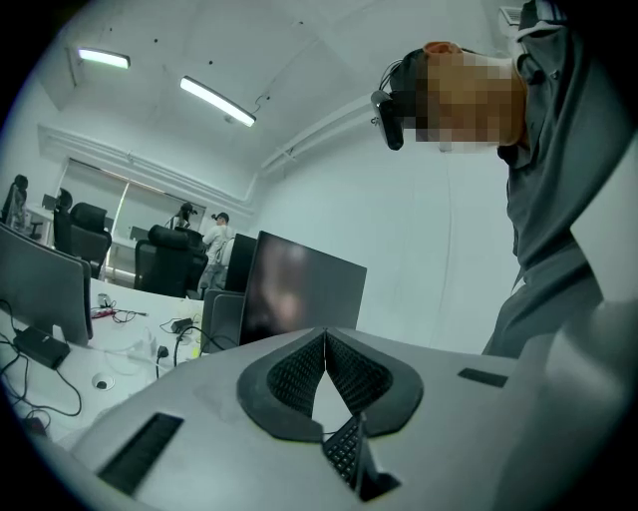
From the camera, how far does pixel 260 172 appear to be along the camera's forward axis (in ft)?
8.695

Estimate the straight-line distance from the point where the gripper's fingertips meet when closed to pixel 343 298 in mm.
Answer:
566

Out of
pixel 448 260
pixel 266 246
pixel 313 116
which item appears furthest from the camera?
pixel 313 116

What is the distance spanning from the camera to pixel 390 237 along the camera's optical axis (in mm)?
1120

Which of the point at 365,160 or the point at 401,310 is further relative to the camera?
the point at 365,160

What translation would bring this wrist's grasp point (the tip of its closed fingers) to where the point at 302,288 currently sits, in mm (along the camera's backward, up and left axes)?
(-367, -55, 70)

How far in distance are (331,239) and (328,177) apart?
855mm

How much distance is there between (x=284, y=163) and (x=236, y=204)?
115.2 cm

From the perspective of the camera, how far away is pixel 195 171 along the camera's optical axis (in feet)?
5.999

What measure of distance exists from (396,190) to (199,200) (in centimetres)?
301.5

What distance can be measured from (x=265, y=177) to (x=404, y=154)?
2568mm

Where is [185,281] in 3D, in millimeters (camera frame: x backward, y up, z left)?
(-1058, -236, 1201)

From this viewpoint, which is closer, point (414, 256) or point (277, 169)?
point (414, 256)

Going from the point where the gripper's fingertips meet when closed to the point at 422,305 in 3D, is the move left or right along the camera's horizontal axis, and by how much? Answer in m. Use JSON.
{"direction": "right", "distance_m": 0.651}

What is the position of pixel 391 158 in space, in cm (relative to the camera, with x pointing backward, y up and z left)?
(-123.4, 93.9, -67.1)

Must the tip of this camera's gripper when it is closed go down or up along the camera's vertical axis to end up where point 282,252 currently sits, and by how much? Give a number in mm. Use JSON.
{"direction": "up", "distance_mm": 63}

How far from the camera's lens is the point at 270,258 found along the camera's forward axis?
1.271ft

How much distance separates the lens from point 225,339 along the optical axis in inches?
15.76

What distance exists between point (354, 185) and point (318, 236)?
2.188 ft

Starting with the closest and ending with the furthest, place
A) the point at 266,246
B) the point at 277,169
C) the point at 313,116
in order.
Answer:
the point at 266,246, the point at 313,116, the point at 277,169

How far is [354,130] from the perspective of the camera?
65.33 inches

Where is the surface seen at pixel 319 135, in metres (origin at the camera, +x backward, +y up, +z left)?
(-1.692, 1.595, 0.030)

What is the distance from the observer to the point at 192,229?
7.509 feet

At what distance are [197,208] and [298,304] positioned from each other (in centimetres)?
307.2

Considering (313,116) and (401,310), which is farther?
(313,116)

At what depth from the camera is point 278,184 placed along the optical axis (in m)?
2.682

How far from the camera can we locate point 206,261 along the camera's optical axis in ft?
4.126
